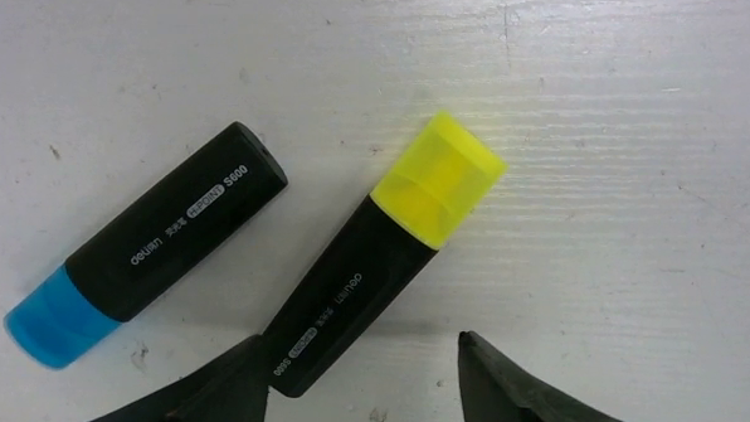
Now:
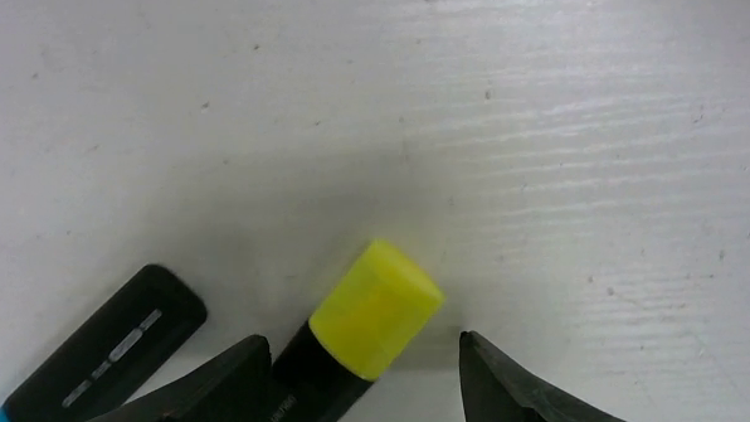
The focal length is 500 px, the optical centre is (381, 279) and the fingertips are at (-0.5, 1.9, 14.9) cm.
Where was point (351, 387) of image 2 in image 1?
[414, 258]
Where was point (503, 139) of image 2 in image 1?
[603, 18]
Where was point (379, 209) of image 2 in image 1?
[466, 79]
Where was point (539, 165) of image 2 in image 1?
[632, 50]
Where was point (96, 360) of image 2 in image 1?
[170, 218]
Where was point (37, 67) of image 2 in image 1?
out of view
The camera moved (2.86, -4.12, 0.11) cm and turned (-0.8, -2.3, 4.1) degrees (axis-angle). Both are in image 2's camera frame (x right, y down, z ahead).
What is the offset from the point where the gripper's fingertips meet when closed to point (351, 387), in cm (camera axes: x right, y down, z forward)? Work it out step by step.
Match in image 1: (414, 258)
Lens distortion: small
With the camera's turn undone = (414, 258) rotated by (0.8, 2.3, -4.1) degrees = (432, 248)
Shift in y = 248 - 387 = -139 px
Pixels from centre = 248 - 279 = -31 px
Depth = (focal length × move down - pixels from centre × move ahead) / shift = (500 × (-4.12) - (-31) × 0.11) / (-139) = (-2060 - (-3.41)) / (-139) = -2056.59 / (-139) = 14.8 cm
Right of the camera = (x - centre x) × depth / focal length = (351 - 381) × 14.8 / 500 = -0.9 cm
Down from the camera = (y - centre y) × depth / focal length = (387 - 279) × 14.8 / 500 = 3.2 cm
Offset = (right, down, depth) - fingertips = (-0.9, 3.2, 14.8) - (-0.5, 1.9, 14.9) = (-0.4, 1.3, -0.1) cm
Between the fingers? yes
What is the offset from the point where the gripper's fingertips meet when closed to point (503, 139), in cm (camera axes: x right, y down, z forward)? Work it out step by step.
Match in image 1: (603, 18)
Lens distortion: small
With the camera's turn undone = (603, 18) rotated by (0.8, 2.3, -4.1) degrees = (609, -12)
Shift in y = -12 - 139 = -151 px
Pixels from centre = -12 - 279 = -291 px
Depth = (focal length × move down - pixels from centre × move ahead) / shift = (500 × (-4.12) - (-291) × 0.11) / (-151) = (-2060 - (-32.01)) / (-151) = -2027.99 / (-151) = 13.4 cm
Right of the camera = (x - centre x) × depth / focal length = (503 - 381) × 13.4 / 500 = 3.3 cm
Down from the camera = (y - centre y) × depth / focal length = (139 - 279) × 13.4 / 500 = -3.8 cm
Offset = (right, down, depth) - fingertips = (3.3, -3.8, 13.4) - (-0.5, 1.9, 14.9) = (3.8, -5.7, -1.5) cm
Between the fingers? no
